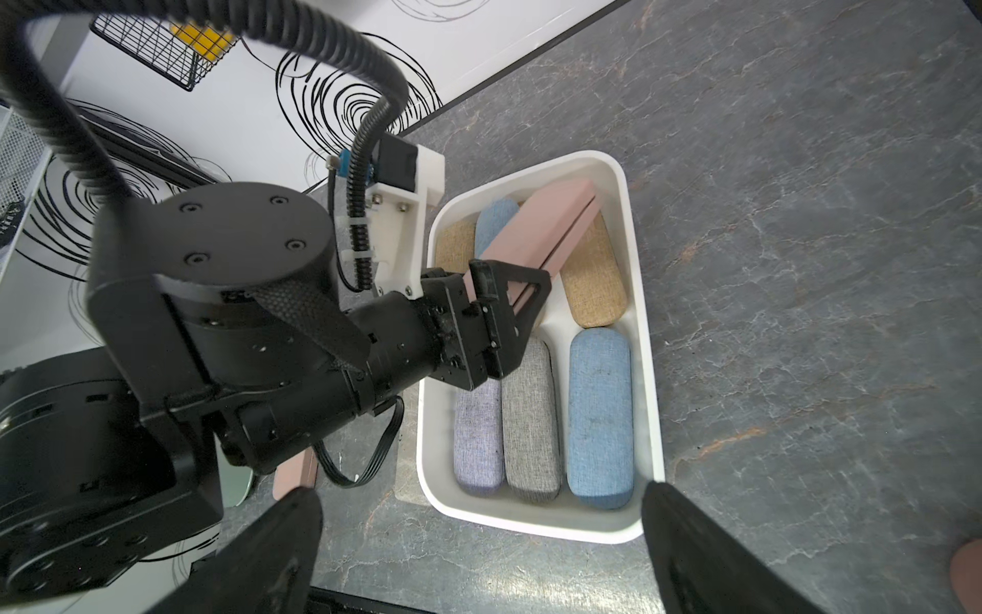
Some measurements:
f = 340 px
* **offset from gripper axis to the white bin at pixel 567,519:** Right by 0.077 m, then down by 0.213 m.
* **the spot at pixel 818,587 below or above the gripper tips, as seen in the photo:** Below.
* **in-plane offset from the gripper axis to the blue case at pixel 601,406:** Right by 0.114 m, then down by 0.141 m.
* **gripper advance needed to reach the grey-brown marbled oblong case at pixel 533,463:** 0.184 m.
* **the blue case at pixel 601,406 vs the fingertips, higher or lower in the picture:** Higher.
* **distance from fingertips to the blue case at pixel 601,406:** 0.267 m.
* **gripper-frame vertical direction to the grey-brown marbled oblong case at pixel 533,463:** Down.
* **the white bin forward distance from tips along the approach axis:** 0.137 m.
